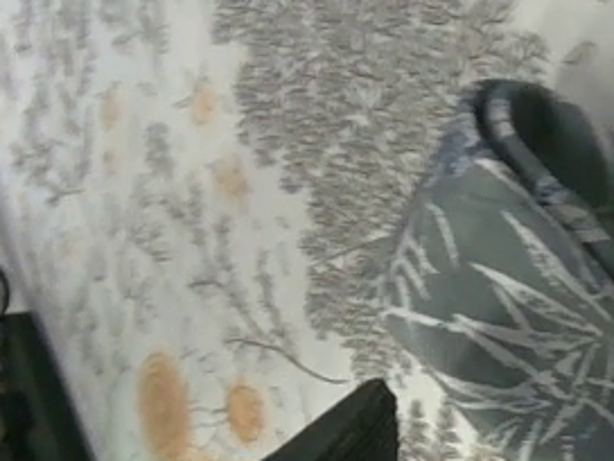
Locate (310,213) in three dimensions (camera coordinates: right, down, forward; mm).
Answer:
(2, -4, 263)

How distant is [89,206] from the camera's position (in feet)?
1.276

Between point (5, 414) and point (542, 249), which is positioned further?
point (5, 414)

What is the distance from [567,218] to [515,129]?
0.065 ft

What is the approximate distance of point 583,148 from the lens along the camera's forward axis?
0.174m

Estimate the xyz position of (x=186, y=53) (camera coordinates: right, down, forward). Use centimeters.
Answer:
(-3.5, -5.4, 31.8)

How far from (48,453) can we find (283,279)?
17.7 centimetres

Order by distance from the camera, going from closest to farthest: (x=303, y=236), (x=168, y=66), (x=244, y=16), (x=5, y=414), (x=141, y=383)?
(x=303, y=236) < (x=244, y=16) < (x=168, y=66) < (x=141, y=383) < (x=5, y=414)

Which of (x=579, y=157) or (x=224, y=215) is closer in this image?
(x=579, y=157)

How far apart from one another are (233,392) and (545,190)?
16.8 centimetres

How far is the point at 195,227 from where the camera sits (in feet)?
1.049

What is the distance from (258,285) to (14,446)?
0.637 ft

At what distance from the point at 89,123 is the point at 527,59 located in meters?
0.225

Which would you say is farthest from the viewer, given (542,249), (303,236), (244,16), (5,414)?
(5,414)

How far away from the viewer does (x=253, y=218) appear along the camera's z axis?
11.38 inches

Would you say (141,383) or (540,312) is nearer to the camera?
(540,312)

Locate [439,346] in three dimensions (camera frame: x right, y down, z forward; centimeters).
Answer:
(2.4, 2.1, 17.3)

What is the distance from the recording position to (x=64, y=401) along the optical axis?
417mm

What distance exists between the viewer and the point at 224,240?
0.303 metres

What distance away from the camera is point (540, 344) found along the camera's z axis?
15.8cm

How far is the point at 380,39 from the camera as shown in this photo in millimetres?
235

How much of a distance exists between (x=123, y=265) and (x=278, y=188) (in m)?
0.108

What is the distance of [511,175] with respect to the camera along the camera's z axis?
0.158 metres
